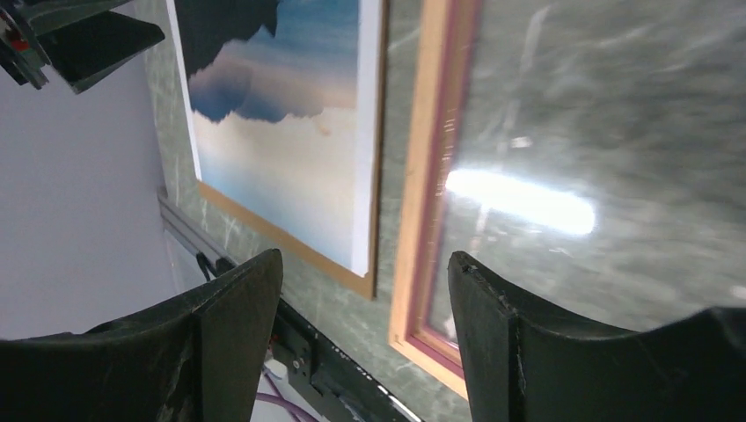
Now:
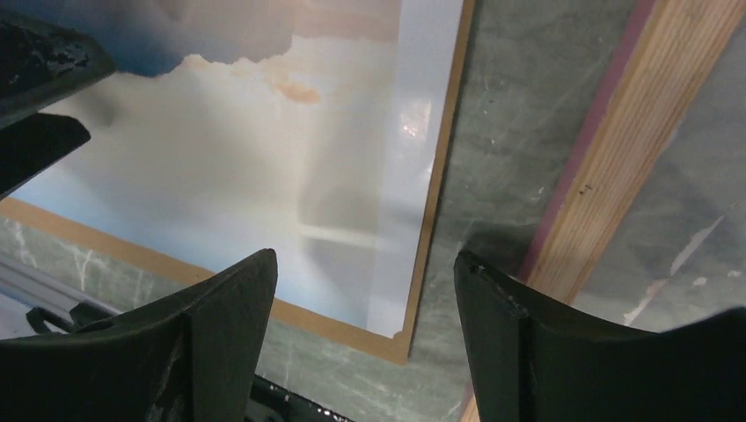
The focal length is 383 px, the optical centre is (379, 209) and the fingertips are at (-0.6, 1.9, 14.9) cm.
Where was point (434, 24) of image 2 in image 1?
[370, 104]
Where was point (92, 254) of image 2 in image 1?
[234, 222]
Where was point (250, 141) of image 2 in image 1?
[307, 154]
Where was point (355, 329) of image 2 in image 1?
[349, 273]
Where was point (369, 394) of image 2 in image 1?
[358, 331]
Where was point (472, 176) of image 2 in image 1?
[393, 174]
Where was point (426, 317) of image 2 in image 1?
[381, 266]
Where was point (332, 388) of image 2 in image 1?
[340, 326]
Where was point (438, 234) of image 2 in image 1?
[382, 209]
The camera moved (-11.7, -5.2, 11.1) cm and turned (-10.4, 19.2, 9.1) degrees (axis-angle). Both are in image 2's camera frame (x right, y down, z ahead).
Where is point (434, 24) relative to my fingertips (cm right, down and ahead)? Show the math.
Same point in image 1: (370, 104)
Lens distortion: small
Without the rotation = (370, 104) rotated by (10.4, -19.2, -9.1) degrees = (204, 27)
Disparity in x = 204 - 434 = -230 px
Pixels from centre = 204 - 379 = -175 px
Depth = (focal length × move right - pixels from centre × move ahead) / disparity = (383 × (-11.7) - (-175) × 11.1) / (-230) = (-4481.1 - (-1942.5)) / (-230) = -2538.6 / (-230) = 11.0 cm
Right of the camera = (x - centre x) × depth / focal length = (434 - 379) × 11.0 / 383 = 1.6 cm
Down from the camera = (y - centre y) × depth / focal length = (24 - 209) × 11.0 / 383 = -5.3 cm
From the fingertips = (right, down, depth) - fingertips = (1.6, -5.3, 11.0) - (-0.6, 1.9, 14.9) = (2.2, -7.2, -3.9) cm
Between the fingers? no
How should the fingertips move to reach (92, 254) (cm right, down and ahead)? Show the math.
Same point in image 1: (234, 222)
Lens distortion: small
Without the rotation = (234, 222) rotated by (10.4, -19.2, -9.1) degrees = (56, 187)
Disparity in y = 187 - 254 = -67 px
Pixels from centre = 187 - 209 = -22 px
Depth = (focal length × move down - pixels from centre × move ahead) / disparity = (383 × (-5.2) - (-22) × 11.1) / (-67) = (-1991.6 - (-244.2)) / (-67) = -1747.4 / (-67) = 26.1 cm
Right of the camera ≈ -19.8 cm
Down from the camera ≈ 3.1 cm
From the fingertips = (right, down, depth) - fingertips = (-19.8, 3.1, 26.1) - (-0.6, 1.9, 14.9) = (-19.2, 1.2, 11.2) cm
Between the fingers? no
